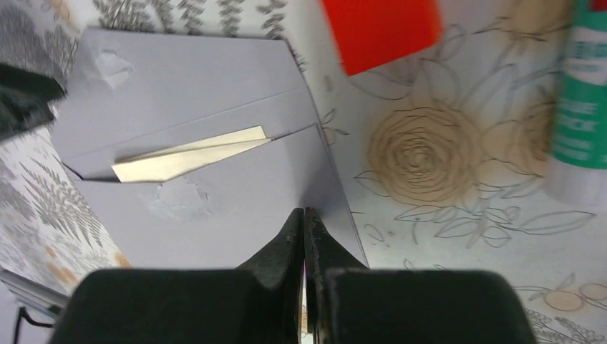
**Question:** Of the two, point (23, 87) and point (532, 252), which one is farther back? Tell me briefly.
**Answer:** Point (23, 87) sits farther back.

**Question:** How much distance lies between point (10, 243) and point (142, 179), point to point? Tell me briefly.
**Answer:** Roughly 16.5 inches.

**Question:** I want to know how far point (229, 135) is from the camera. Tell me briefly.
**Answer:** It's about 5.8 inches away.

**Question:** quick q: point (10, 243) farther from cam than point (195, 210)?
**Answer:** yes

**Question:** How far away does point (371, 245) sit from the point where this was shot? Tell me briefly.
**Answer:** Somewhere near 5.7 inches.

